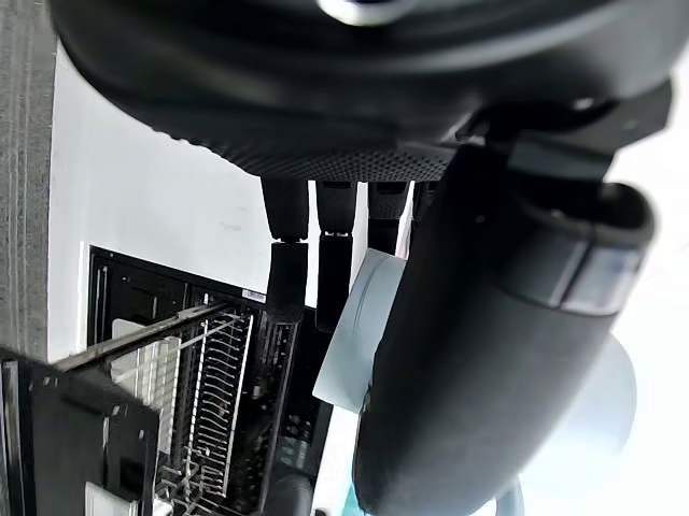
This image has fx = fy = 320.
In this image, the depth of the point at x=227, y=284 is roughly 699 millimetres.
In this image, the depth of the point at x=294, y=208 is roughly 131 millimetres.
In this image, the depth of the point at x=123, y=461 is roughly 357 millimetres.
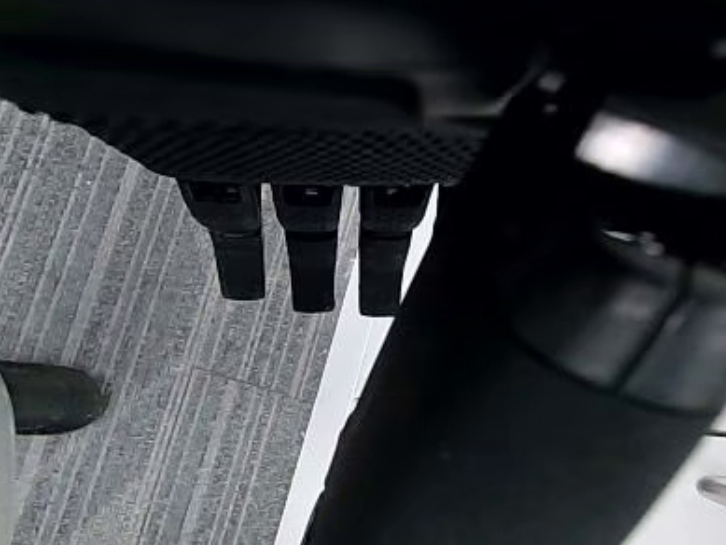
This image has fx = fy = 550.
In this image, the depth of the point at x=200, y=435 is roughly 622 millimetres.
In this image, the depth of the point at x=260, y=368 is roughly 668 millimetres.
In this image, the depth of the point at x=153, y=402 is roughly 605 millimetres.
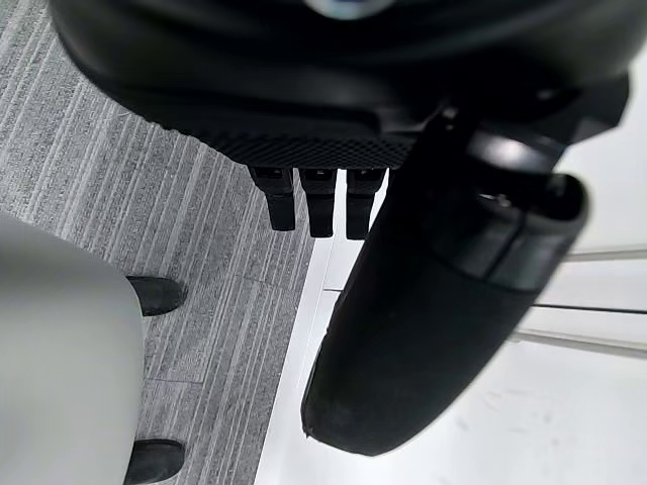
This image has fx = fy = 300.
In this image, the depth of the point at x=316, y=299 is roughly 638 millimetres.
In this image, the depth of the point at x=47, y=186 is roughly 503 millimetres.
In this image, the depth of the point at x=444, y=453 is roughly 301 millimetres.
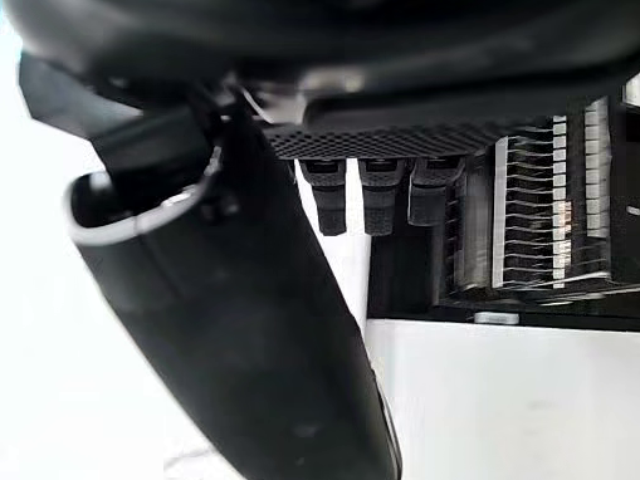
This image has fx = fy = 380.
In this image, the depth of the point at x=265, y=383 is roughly 60 millimetres.
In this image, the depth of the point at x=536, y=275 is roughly 585 millimetres.
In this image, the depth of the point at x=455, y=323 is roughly 571 millimetres.
